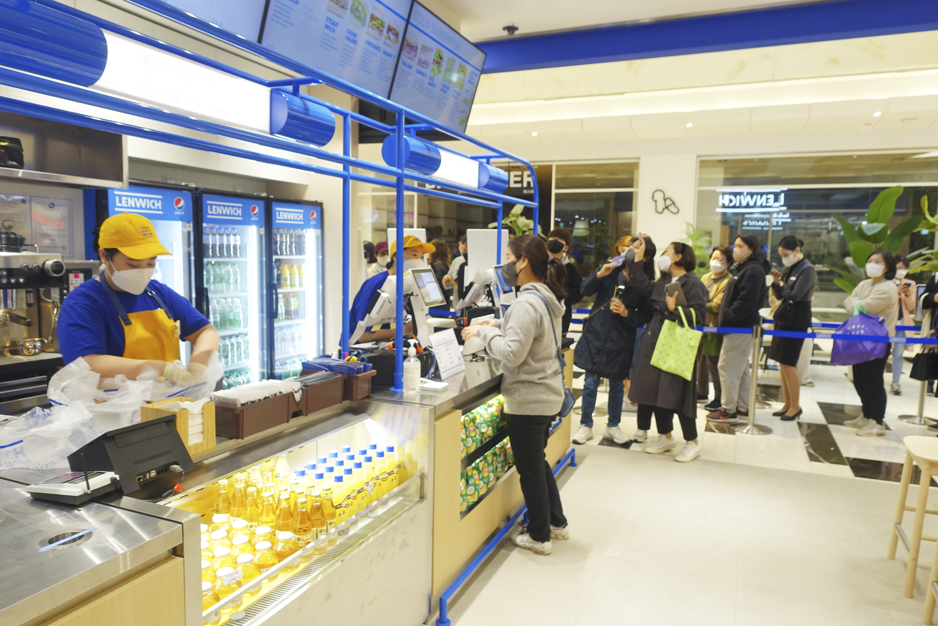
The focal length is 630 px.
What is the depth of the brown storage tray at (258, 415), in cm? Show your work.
Opposite edges: (215, 422), (288, 412)
Physical size ≈ 25.9 cm
Size in the image = √((288 − 215)² + (422 − 412)²) = 74 px
Depth = focal length × physical size ÷ size in the image = 630 × 25.9 ÷ 74 = 220.5 cm
